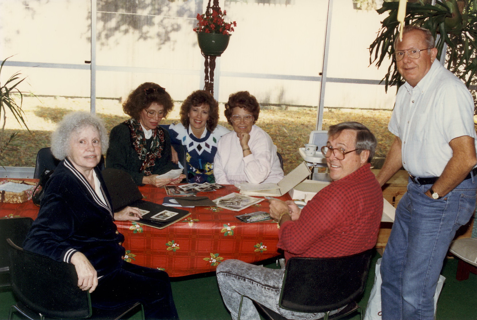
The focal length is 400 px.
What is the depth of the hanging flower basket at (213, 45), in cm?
406.6
